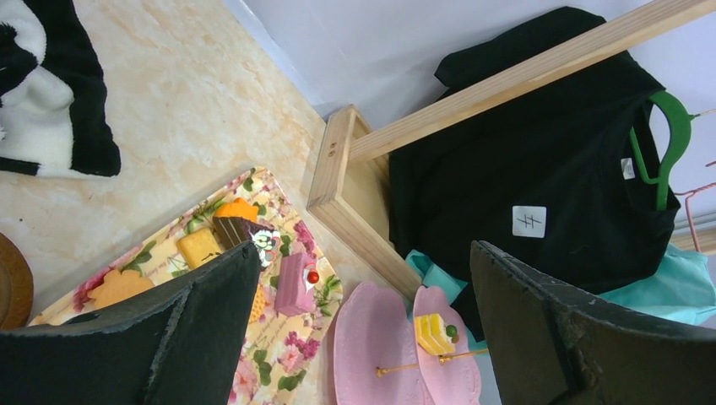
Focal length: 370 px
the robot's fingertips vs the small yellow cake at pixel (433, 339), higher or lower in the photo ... Higher.
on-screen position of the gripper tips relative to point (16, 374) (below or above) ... Above.
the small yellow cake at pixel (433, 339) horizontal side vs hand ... Right.
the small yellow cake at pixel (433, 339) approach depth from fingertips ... 7.5 cm.
